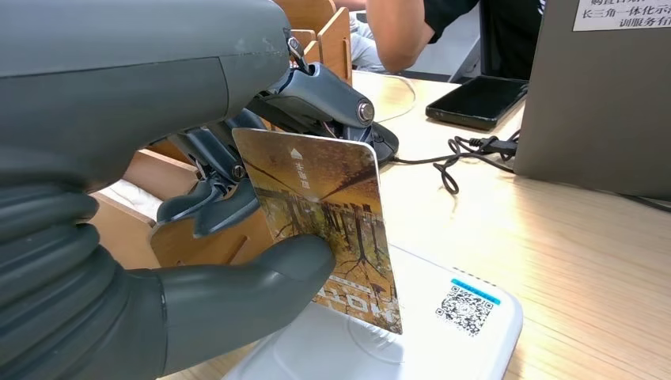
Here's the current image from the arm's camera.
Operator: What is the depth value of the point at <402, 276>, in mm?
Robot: 170 mm
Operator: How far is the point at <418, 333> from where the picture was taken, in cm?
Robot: 14.5 cm
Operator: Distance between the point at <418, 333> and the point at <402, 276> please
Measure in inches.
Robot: 1.2 in
